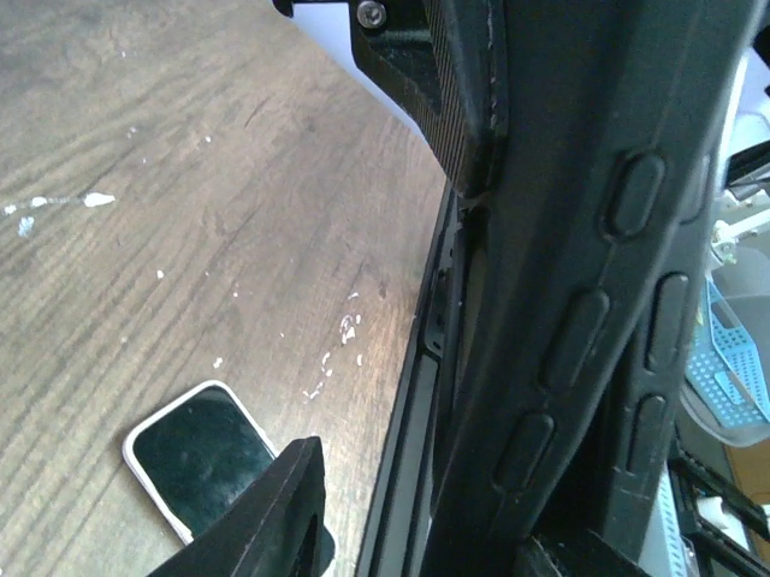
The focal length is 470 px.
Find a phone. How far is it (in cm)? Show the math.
Position in the image: (196, 453)
Endpoints: (149, 494), (252, 418)
Apparent size = sqrt((252 - 149)**2 + (494 - 418)**2) = 128 px
Physical size ~ 7.6 cm
Distance from the camera = focal length * physical size / apparent size = 470 * 7.6 / 128 = 27.9 cm
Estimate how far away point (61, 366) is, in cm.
28.0
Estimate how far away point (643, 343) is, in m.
0.059
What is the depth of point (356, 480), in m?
0.372
